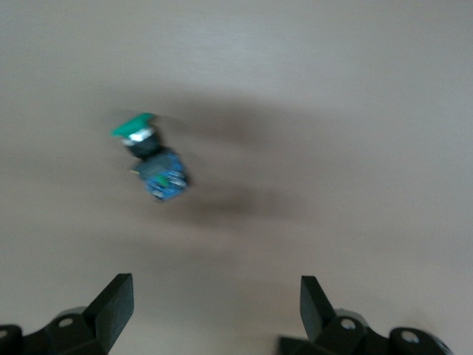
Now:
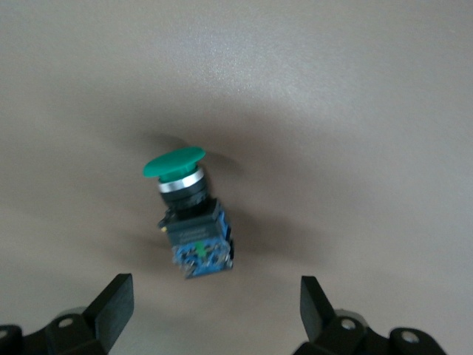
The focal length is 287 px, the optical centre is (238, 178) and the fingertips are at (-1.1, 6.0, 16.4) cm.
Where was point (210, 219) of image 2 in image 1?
[164, 159]
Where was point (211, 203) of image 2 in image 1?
[163, 148]
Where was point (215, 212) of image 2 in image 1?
[168, 155]
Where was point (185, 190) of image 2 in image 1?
[143, 142]
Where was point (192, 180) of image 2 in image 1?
[146, 135]
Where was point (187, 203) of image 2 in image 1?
[146, 150]
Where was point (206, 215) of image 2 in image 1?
[160, 156]
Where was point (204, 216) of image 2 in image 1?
[159, 157]
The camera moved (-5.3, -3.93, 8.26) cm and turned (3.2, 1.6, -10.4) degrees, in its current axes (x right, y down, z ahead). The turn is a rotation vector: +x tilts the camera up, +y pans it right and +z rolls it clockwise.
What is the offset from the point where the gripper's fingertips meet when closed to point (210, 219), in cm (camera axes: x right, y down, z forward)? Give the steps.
In image 1: (164, 159)
Lens distortion: small
Without the rotation = (164, 159) rotated by (-3.2, -1.6, 10.4) degrees = (159, 161)
Shift in y = 161 - 219 = -58 px
Pixels from centre = 161 - 178 = -17 px
Depth = (focal length * move down - pixels from centre * move ahead) / shift = (287 * (-3.93) - (-17) * 8.26) / (-58) = (-1127.91 - (-140.42)) / (-58) = -987.49 / (-58) = 17.0 cm
Right of the camera = (x - centre x) * depth / focal length = (210 - 238) * 17.0 / 287 = -1.7 cm
Down from the camera = (y - centre y) * depth / focal length = (219 - 178) * 17.0 / 287 = 2.4 cm
Offset = (right, down, depth) - fingertips = (-1.7, 2.4, 17.0) - (-1.1, 6.0, 16.4) = (-0.6, -3.6, 0.6) cm
Between the fingers? no
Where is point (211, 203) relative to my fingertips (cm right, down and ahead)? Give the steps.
In image 1: (163, 148)
Lens distortion: small
Without the rotation = (163, 148) rotated by (-3.2, -1.6, 10.4) degrees = (160, 150)
Shift in y = 150 - 203 = -53 px
Pixels from centre = 150 - 178 = -28 px
Depth = (focal length * move down - pixels from centre * move ahead) / shift = (287 * (-3.93) - (-28) * 8.26) / (-53) = (-1127.91 - (-231.28)) / (-53) = -896.63 / (-53) = 16.9 cm
Right of the camera = (x - centre x) * depth / focal length = (211 - 238) * 16.9 / 287 = -1.6 cm
Down from the camera = (y - centre y) * depth / focal length = (203 - 178) * 16.9 / 287 = 1.5 cm
Offset = (right, down, depth) - fingertips = (-1.6, 1.5, 16.9) - (-1.1, 6.0, 16.4) = (-0.5, -4.5, 0.5) cm
Between the fingers? no
